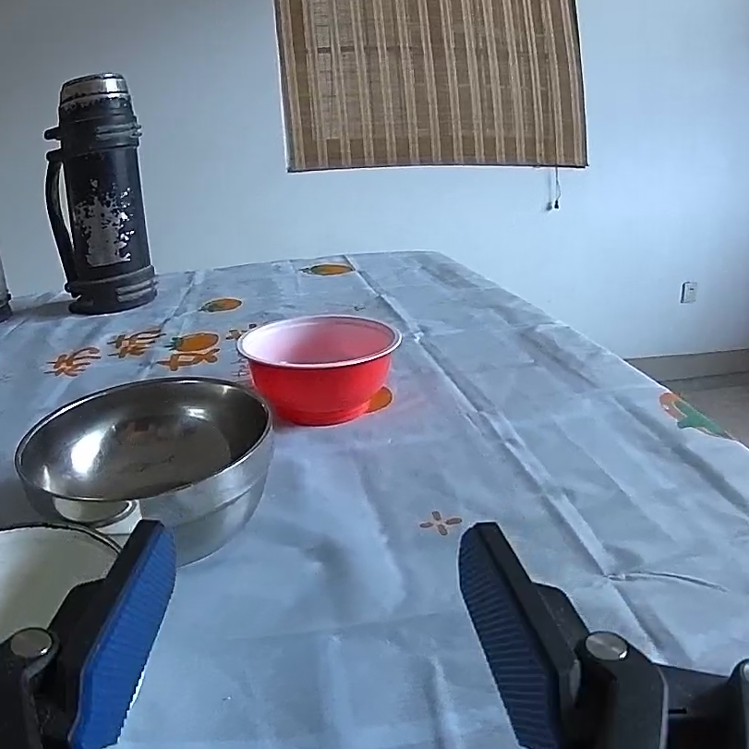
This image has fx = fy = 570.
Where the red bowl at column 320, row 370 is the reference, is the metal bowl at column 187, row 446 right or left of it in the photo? left
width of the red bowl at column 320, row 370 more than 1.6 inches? yes
